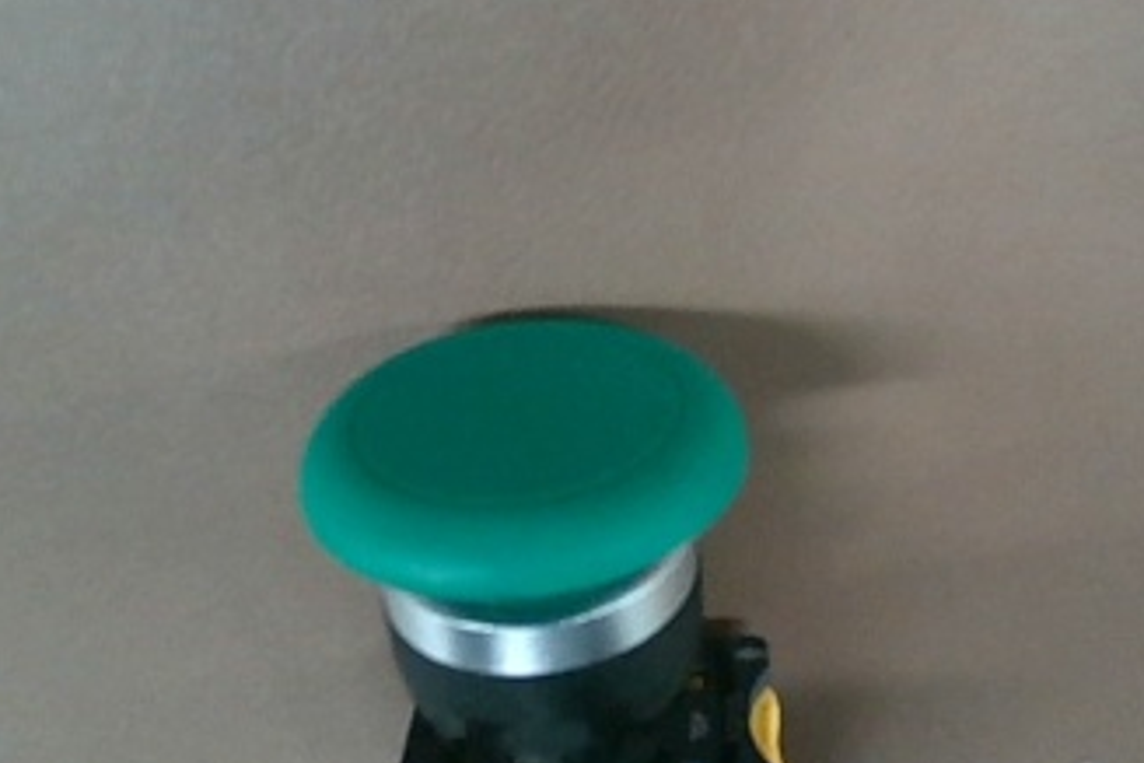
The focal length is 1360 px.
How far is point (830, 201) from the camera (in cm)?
12.4
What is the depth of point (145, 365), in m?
0.14
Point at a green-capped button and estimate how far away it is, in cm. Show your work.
Pixel: (516, 463)
Edge pixels: (306, 467), (746, 467)
Apparent size = 746 - 306 = 440 px
Real size: about 3.7 cm
Distance = focal length * real size / apparent size = 1360 * 3.7 / 440 = 11.4 cm
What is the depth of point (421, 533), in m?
0.11
